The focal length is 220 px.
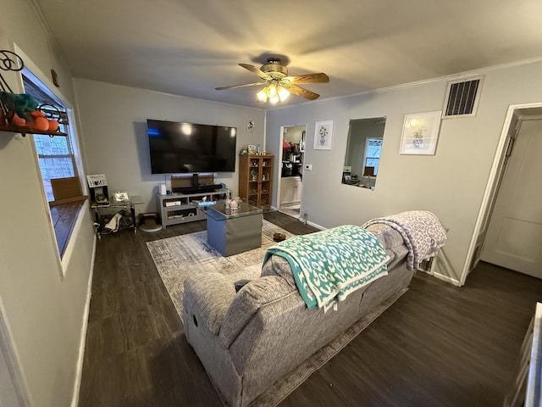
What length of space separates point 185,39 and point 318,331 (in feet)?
8.12

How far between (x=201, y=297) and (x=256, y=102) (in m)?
3.91

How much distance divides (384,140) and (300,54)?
70.5 inches

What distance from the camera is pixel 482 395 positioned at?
4.66 feet

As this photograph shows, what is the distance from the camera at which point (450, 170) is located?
101 inches

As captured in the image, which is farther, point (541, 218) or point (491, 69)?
point (541, 218)

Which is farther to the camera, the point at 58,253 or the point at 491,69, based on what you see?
the point at 491,69

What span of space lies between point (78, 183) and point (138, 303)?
70.0 inches

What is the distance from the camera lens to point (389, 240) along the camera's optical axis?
1.69 m

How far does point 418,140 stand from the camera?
9.10 feet

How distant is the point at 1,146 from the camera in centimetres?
84

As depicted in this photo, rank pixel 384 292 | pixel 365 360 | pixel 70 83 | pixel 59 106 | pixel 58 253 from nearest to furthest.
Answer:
pixel 58 253 < pixel 365 360 < pixel 384 292 < pixel 59 106 < pixel 70 83

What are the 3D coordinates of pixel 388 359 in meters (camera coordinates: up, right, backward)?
(-1.17, 0.88, -1.63)

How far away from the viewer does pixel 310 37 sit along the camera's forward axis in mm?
1773

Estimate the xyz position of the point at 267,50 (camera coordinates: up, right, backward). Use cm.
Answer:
(142, -4, -202)

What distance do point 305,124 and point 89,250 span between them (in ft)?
12.9

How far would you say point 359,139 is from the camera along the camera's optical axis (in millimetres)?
4996

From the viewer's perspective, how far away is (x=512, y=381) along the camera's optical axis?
4.29 feet

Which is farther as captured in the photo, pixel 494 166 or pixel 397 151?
pixel 397 151

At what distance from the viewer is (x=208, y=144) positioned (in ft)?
13.8

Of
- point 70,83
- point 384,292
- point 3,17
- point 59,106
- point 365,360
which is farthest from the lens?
point 70,83

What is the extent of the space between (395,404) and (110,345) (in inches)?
79.0

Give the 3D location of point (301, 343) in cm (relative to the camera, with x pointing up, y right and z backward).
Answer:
(-85, 19, -132)
